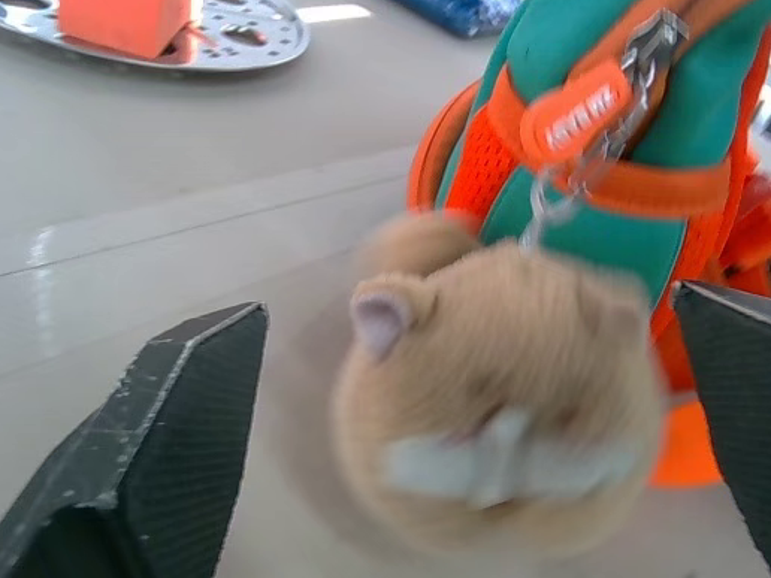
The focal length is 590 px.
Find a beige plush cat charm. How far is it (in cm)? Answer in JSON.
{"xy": [499, 402], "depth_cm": 11.6}
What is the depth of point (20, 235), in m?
0.199
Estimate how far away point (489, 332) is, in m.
0.119
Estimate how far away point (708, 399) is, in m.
0.092
